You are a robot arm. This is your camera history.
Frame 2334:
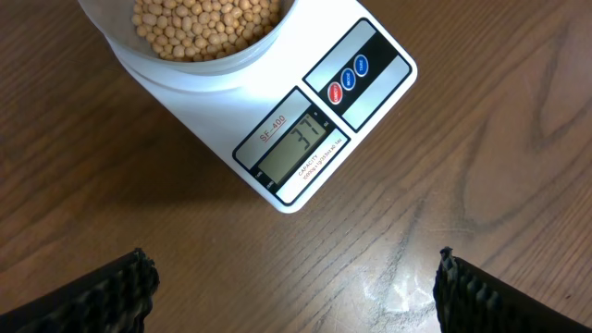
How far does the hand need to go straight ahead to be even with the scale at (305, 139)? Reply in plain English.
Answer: The gripper's remaining advance to be level with the scale at (305, 139) is 5.1 inches.
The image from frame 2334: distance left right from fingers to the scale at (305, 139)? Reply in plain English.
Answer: The side-to-side move that centers the gripper on the scale at (305, 139) is 0.2 inches to the right.
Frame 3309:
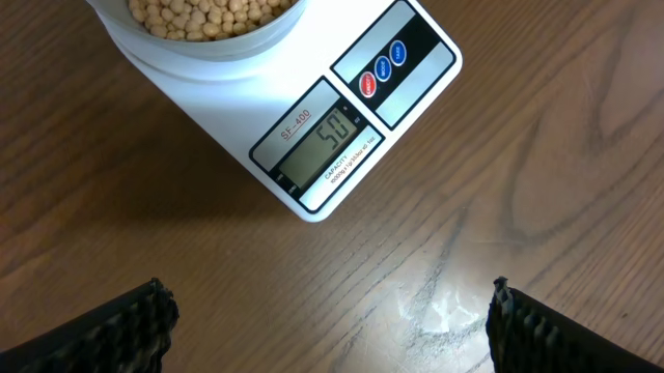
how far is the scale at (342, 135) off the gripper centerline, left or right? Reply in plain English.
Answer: The off-center distance of the scale at (342, 135) from the gripper centerline is 0.2 inches to the right.
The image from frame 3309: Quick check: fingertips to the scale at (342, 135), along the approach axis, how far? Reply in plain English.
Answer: Along where the gripper points, the separation between its tips and the scale at (342, 135) is 5.2 inches.
